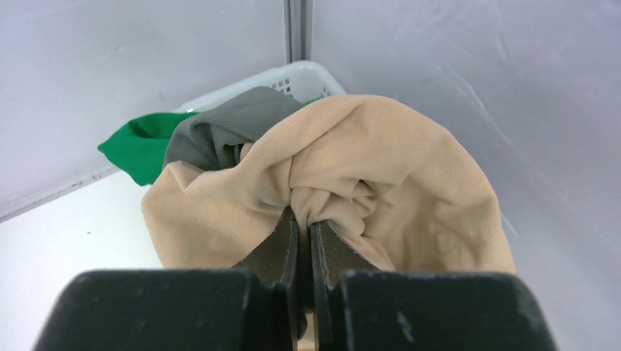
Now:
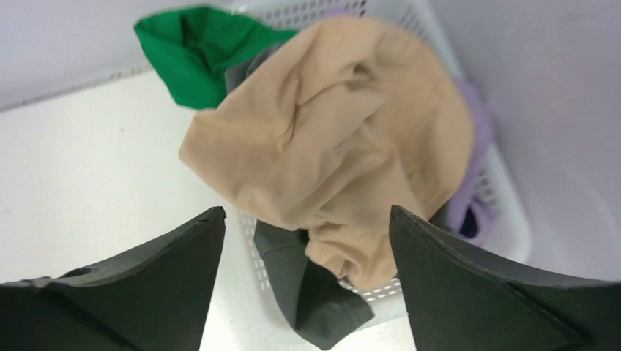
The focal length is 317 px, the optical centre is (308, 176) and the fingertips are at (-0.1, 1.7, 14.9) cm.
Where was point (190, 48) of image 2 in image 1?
[152, 143]
